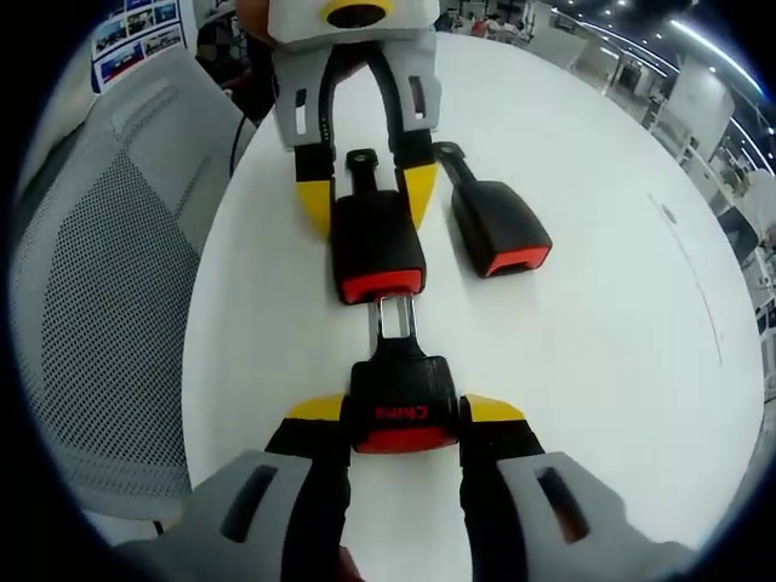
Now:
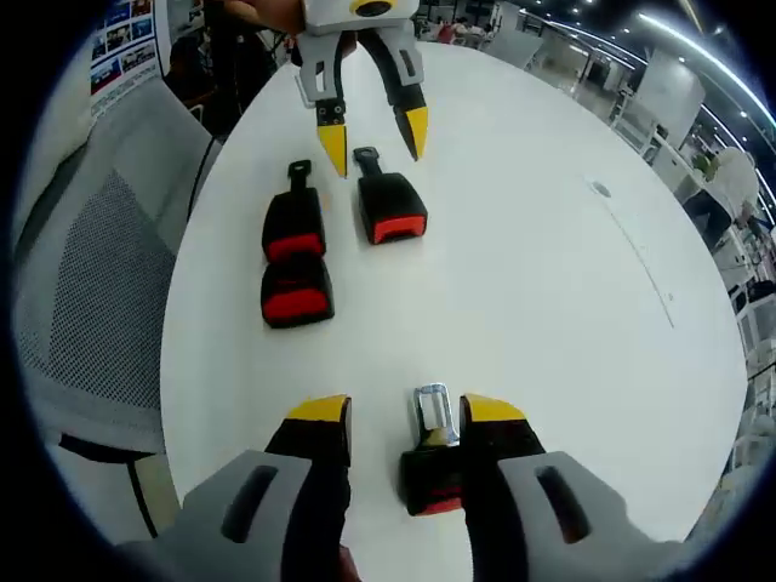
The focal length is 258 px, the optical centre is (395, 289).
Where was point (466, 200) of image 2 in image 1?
[562, 223]
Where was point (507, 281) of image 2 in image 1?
[609, 327]
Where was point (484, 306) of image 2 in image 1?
[592, 358]
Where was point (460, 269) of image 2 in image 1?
[570, 313]
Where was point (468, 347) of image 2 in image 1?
[578, 408]
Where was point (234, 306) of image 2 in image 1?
[285, 355]
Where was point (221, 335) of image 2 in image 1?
[267, 396]
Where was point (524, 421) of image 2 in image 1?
on the gripper
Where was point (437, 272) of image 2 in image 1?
[549, 317]
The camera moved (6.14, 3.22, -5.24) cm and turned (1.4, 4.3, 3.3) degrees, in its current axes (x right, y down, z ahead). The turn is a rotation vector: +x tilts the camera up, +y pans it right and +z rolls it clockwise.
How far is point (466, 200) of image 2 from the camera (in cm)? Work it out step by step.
Match in image 1: (562, 223)
Lens distortion: too large to triangulate
Estimated depth ~ 26.8 cm
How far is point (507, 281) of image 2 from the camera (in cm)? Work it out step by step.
Match in image 1: (609, 327)
Lens distortion: too large to triangulate
Estimated depth ~ 21.8 cm
